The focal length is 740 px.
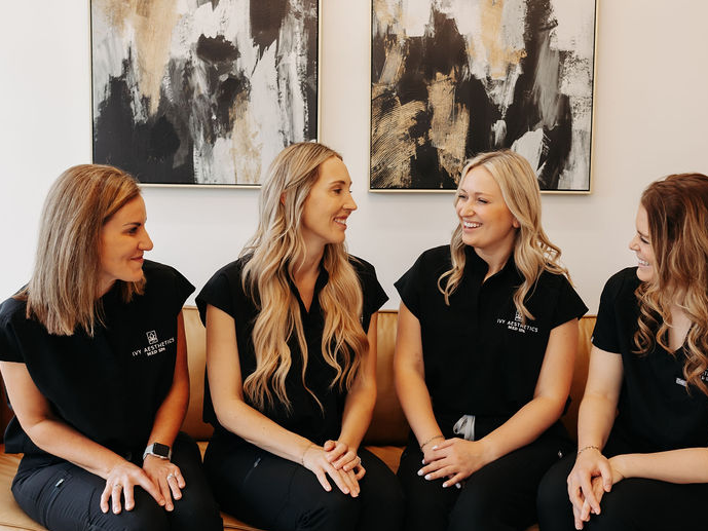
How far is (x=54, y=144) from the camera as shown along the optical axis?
2.80 m

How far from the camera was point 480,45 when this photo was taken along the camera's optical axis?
2643mm

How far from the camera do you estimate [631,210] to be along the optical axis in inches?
108

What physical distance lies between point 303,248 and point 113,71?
114 cm

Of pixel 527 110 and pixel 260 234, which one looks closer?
pixel 260 234

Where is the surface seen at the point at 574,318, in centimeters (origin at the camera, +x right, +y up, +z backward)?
(66, -16, -217)

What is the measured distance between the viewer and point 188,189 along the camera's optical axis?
2789 millimetres

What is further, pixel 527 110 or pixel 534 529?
pixel 527 110

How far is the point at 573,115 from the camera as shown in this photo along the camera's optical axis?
2.66 meters

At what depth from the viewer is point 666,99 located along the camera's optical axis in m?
2.68

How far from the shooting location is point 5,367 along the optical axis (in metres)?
1.96

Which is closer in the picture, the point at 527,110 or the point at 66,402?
the point at 66,402

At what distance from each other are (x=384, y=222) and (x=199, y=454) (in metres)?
1.09

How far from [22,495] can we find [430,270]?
50.2 inches

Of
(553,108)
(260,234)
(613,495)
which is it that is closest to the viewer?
(613,495)

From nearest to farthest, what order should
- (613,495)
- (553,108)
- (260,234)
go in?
(613,495) < (260,234) < (553,108)

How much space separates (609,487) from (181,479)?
1.09 metres

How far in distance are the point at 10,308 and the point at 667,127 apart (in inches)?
89.1

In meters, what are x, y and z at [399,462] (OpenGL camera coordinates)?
(0.14, -0.60, -2.25)

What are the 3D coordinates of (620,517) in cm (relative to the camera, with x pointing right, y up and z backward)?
(65, -61, -176)

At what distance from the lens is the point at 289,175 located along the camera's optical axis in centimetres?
208

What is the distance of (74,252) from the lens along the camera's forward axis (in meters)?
1.88

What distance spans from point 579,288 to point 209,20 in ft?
5.53
